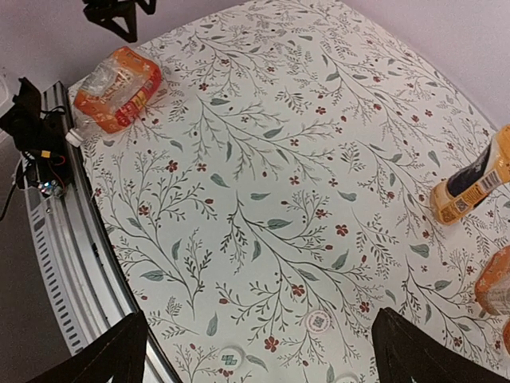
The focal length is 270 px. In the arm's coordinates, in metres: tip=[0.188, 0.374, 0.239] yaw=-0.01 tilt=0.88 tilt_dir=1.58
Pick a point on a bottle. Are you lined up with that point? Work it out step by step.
Bottle: at (454, 197)
Where the gripper would land if lowered straight down: (264, 315)
Gap right in the image ≈ 0.244 m
Gap up in the image ≈ 0.113 m
Image right, in the arm's axes = (cos(yaw), sin(yaw)) = (cos(-0.01), sin(-0.01)) = (1.000, -0.010)
Image up, in the arm's axes = (-sin(yaw), cos(yaw)) = (0.010, 1.000)
Move = gap right * image right + gap up * image up = 0.244 * (1.000, -0.010) + 0.113 * (0.010, 1.000) = (0.245, 0.111) m
Goal = tip + move = (0.188, 0.374) + (0.245, 0.111) = (0.433, 0.485) m
Distance to move = sqrt(0.245^2 + 0.111^2) = 0.269 m
Lined up (within 0.02 m)? 0.269 >= 0.02, so no
